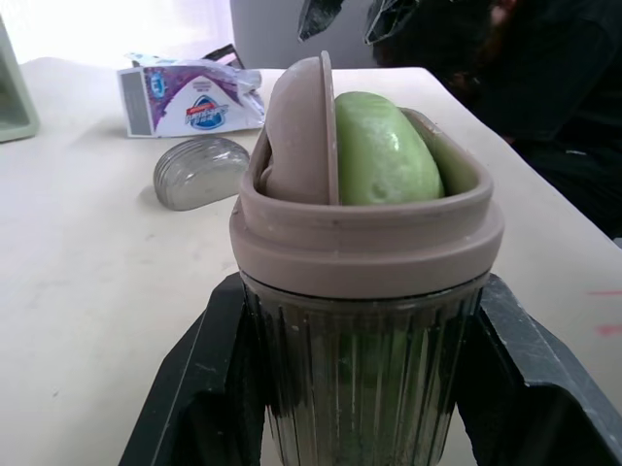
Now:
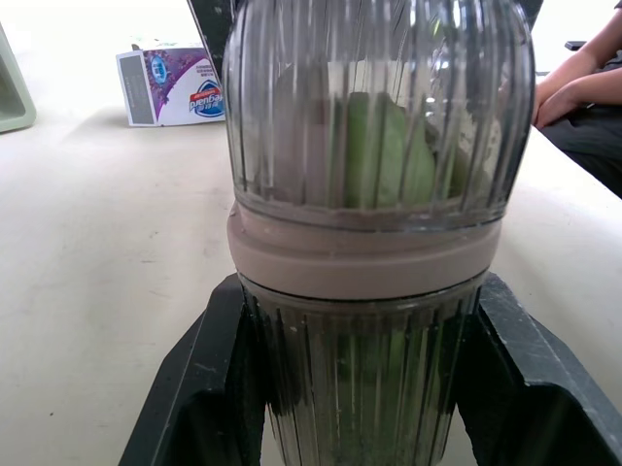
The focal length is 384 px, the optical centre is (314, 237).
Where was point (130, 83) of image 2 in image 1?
[130, 96]
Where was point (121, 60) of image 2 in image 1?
[122, 76]
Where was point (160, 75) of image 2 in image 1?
[159, 90]
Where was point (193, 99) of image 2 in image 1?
[189, 113]
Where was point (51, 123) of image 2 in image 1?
[54, 133]
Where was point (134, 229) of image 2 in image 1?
[132, 233]
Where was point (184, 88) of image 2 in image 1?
[181, 103]
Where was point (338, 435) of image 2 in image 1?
on the gripper
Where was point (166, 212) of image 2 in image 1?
[162, 217]
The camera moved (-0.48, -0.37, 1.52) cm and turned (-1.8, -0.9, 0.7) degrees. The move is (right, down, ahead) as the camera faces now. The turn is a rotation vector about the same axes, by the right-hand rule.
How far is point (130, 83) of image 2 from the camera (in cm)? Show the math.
Match in image 1: (130, 96)
Lens distortion: small
Without the rotation = (130, 96) rotated by (1.8, 0.9, -0.7) degrees = (133, 86)
Shift in x = 133 − 130 = 3 px, too small to triangulate
Depth by eye ≈ 30.2 cm
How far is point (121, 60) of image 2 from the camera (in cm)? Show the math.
Match in image 1: (122, 76)
Lens distortion: small
Without the rotation = (122, 76) rotated by (1.8, 0.9, -0.7) degrees = (125, 65)
Shift in y = 65 − 60 = 5 px, too small to triangulate
Depth by eye ≈ 29.5 cm
